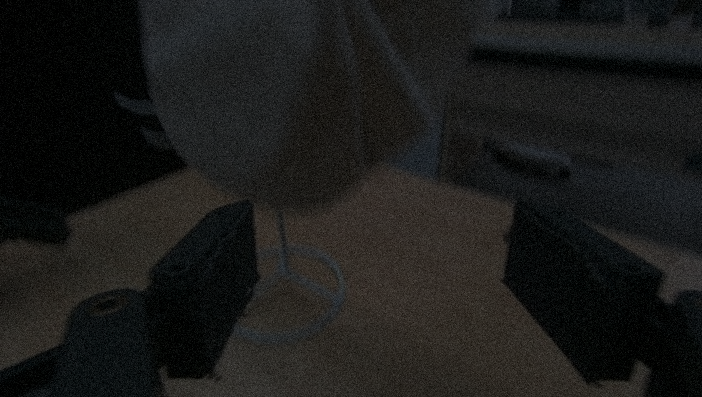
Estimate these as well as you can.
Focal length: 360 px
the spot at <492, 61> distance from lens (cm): 127.8
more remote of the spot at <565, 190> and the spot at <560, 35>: spot at <565, 190>
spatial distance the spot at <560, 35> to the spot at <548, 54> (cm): 6.5
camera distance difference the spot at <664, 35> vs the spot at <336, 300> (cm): 68.6
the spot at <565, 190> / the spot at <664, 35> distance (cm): 75.5
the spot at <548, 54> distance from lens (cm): 117.0
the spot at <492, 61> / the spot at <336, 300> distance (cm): 120.2
